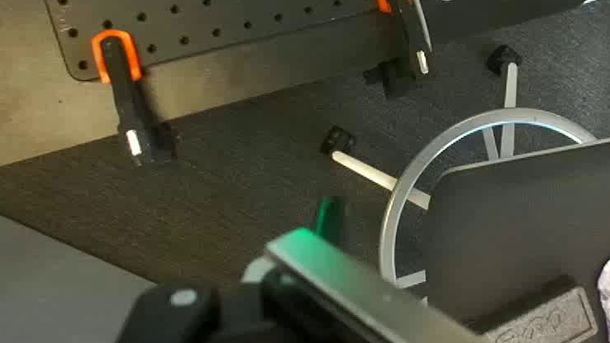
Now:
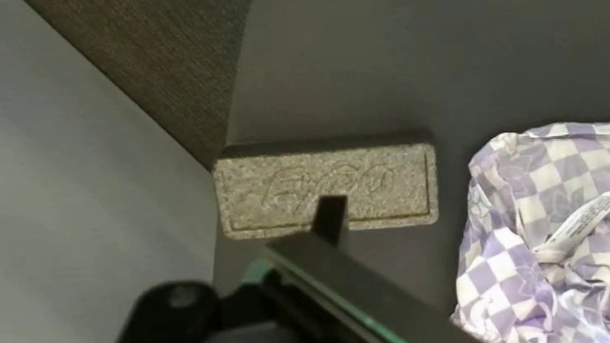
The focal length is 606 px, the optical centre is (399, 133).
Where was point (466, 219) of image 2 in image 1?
[607, 321]
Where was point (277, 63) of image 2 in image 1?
[461, 268]
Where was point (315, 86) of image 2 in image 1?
[489, 273]
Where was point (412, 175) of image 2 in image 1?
[575, 309]
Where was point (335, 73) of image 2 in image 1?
[499, 261]
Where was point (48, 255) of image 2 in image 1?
out of view
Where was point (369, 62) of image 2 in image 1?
[518, 247]
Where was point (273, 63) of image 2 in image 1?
[458, 268]
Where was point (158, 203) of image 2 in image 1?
out of view
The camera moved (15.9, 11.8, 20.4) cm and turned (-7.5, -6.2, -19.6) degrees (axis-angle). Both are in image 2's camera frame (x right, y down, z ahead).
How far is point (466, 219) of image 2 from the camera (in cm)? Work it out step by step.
In image 1: (607, 321)
Lens distortion: small
Corrected for the turn = (607, 321) rotated by (7.5, 6.2, 19.6) degrees = (609, 313)
Parallax in x = 609 - 466 = 143 px
Pixels from centre = 609 - 399 = 210 px
Depth = (focal length * move right - pixels from centre * move ahead) / parallax = (606 * 15.9 - 210 * 20.4) / 143 = (9635.4 - 4284) / 143 = 5351.4 / 143 = 37.4 cm
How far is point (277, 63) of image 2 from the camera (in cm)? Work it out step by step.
In image 1: (461, 268)
Lens distortion: small
Corrected for the turn = (461, 268) rotated by (7.5, 6.2, 19.6) degrees = (489, 213)
Parallax in x = 489 - 277 = 212 px
Pixels from centre = 489 - 399 = 90 px
Depth = (focal length * move right - pixels from centre * move ahead) / parallax = (606 * 15.9 - 90 * 20.4) / 212 = (9635.4 - 1836) / 212 = 7799.4 / 212 = 36.8 cm
